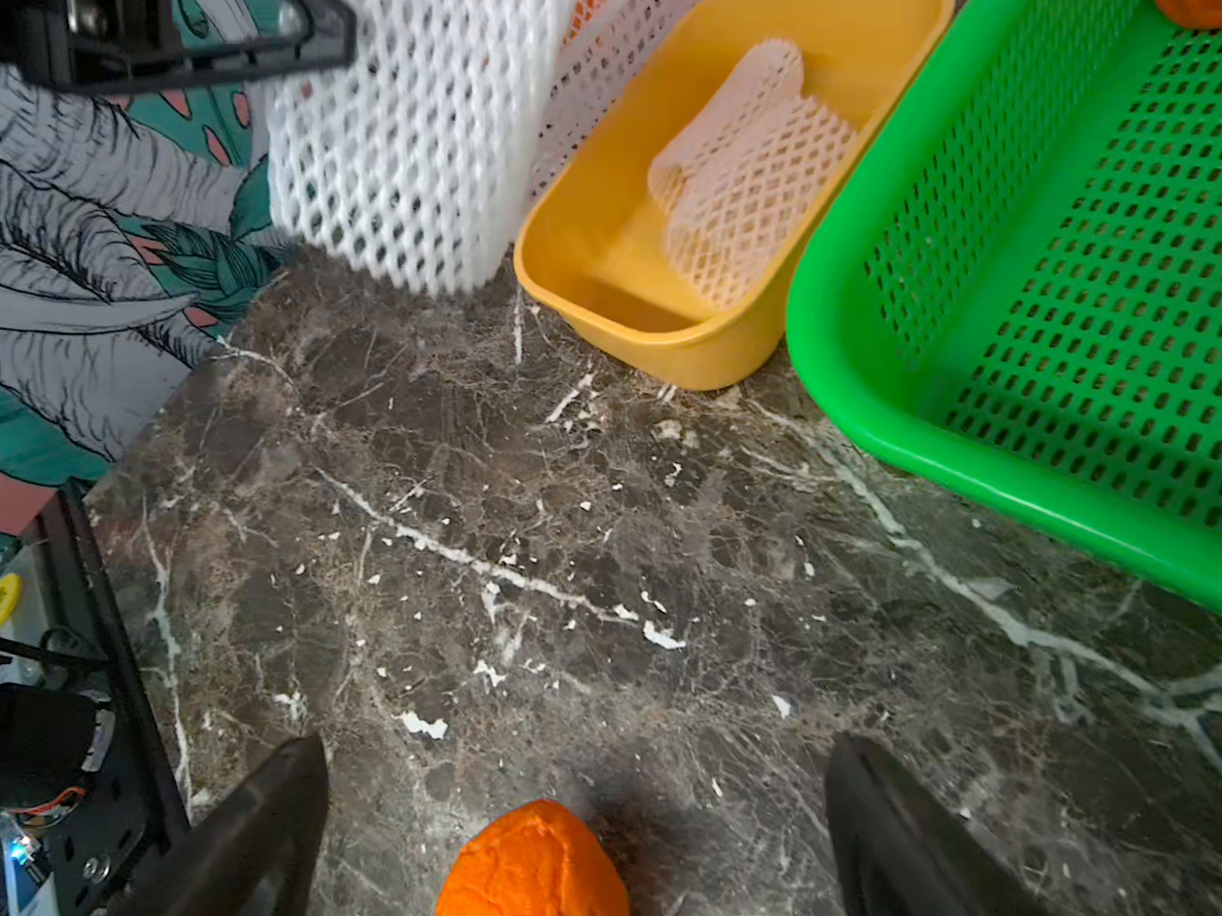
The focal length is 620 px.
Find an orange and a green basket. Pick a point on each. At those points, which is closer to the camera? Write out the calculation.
Orange: at (532, 889), depth ≈ 20.6 cm
Green basket: at (1127, 302), depth ≈ 25.8 cm
Compare the depths: 20.6 < 25.8
Closer: orange
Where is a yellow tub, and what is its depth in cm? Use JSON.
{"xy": [864, 15], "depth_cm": 35.6}
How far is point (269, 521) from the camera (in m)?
0.458
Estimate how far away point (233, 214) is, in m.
0.648
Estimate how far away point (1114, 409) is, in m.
0.243
